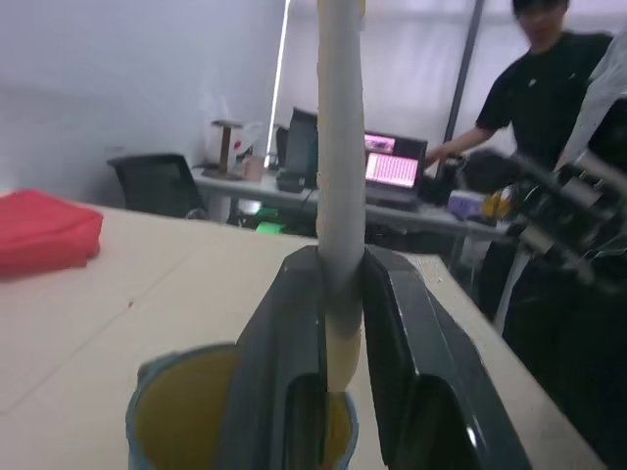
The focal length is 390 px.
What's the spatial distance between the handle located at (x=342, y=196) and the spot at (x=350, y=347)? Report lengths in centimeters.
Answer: ~3.7cm
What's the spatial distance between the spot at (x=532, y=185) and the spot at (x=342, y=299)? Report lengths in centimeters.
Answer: ~16.8cm
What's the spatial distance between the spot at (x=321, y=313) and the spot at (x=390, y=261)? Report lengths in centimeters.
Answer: ~2.4cm
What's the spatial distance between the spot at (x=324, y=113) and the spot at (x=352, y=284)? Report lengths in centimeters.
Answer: ~4.1cm
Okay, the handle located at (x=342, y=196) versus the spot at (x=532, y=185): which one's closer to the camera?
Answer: The handle located at (x=342, y=196)
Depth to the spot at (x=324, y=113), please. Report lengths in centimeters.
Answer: ~9.1cm
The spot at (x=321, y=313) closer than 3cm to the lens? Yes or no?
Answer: No
